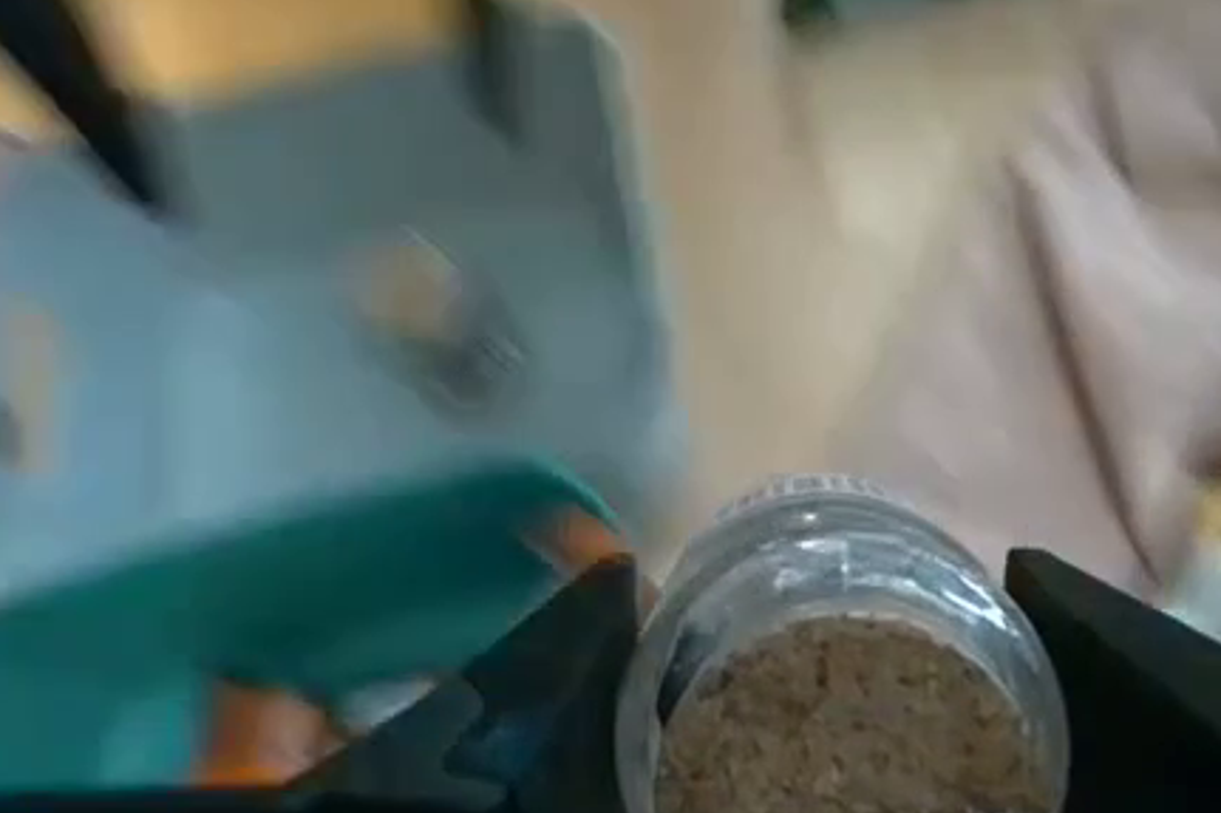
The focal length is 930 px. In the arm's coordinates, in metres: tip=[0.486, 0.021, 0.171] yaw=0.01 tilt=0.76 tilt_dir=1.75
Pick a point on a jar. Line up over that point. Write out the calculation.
Jar: pixel (842, 720)
Going straight down, the gripper lands at: (822, 594)
Gap right in the picture ≈ 0.003 m
Gap up in the picture ≈ -0.018 m
Picture right, in the arm's axes = (cos(yaw), sin(yaw)) = (cos(0.01), sin(0.01)) = (1.000, 0.010)
Picture up, in the arm's axes = (-sin(yaw), cos(yaw)) = (-0.010, 1.000)
Move = gap right · picture right + gap up · picture up = 0.003 · (1.000, 0.010) + (-0.018) · (-0.010, 1.000) = (0.003, -0.018) m
Goal = tip + move = (0.486, 0.021) + (0.003, -0.018) = (0.489, 0.003) m
Distance to move = √(0.003² + (-0.018)²) = 0.018 m
Lined up to begin with (within 0.02 m)? 0.018 < 0.02, so yes
